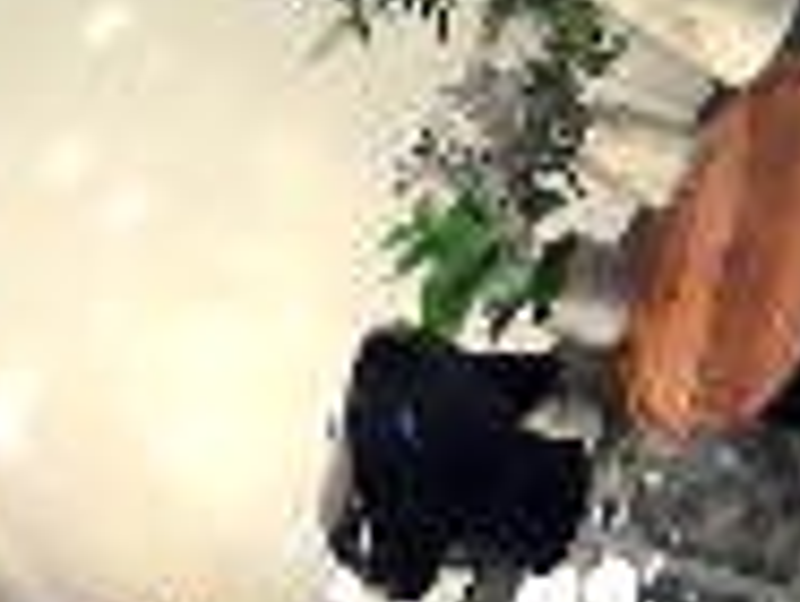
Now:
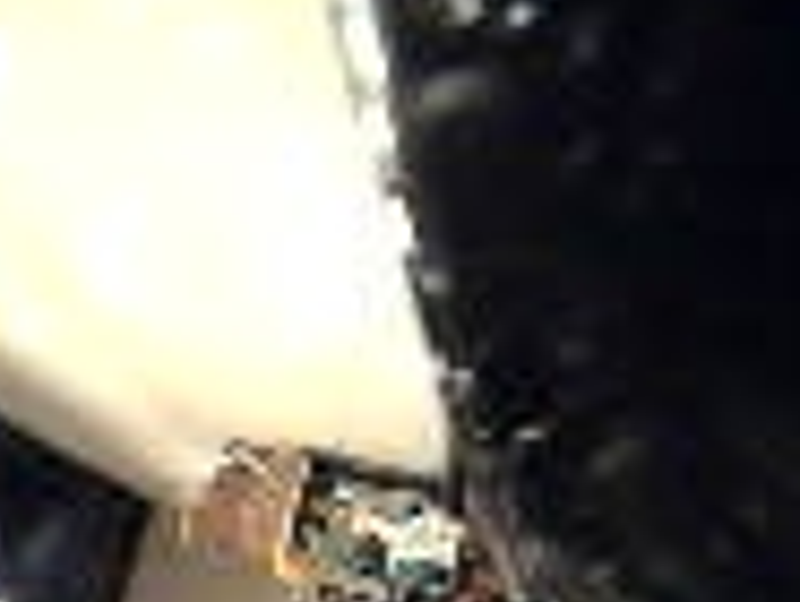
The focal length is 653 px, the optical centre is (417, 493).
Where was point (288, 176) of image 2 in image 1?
[190, 378]
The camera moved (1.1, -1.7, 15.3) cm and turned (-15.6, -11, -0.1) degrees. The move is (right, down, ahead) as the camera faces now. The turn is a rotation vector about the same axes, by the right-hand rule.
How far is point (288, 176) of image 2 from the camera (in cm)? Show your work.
Same point in image 1: (190, 378)
Lens distortion: too large to triangulate
Estimated depth ≈ 105.7 cm
